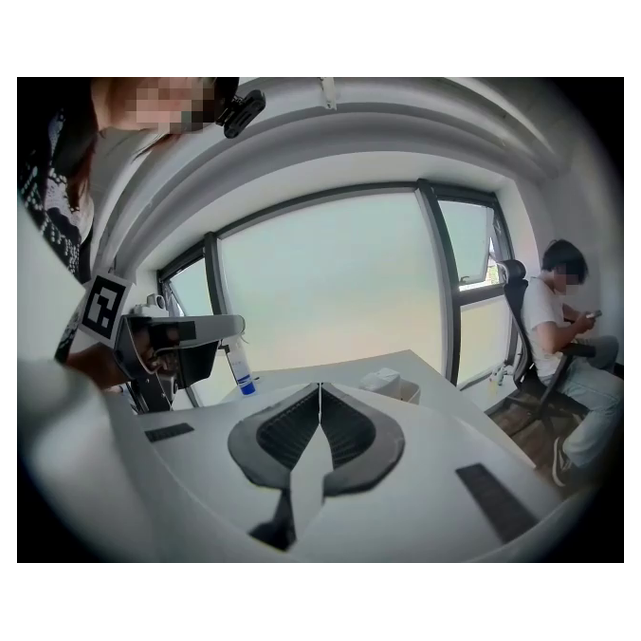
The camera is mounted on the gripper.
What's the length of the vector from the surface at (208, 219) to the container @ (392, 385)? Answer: 133.7 cm.
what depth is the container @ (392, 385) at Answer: 27.2 cm.
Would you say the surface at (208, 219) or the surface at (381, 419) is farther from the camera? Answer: The surface at (208, 219).
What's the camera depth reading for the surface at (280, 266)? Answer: 94.8 cm.
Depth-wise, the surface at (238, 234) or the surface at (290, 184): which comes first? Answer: The surface at (290, 184).
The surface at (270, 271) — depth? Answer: 96.0 cm.
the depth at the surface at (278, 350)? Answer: 102.8 cm.
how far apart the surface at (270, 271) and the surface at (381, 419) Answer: 105.5 cm.
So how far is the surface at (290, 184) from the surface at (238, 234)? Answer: 57.1 cm.
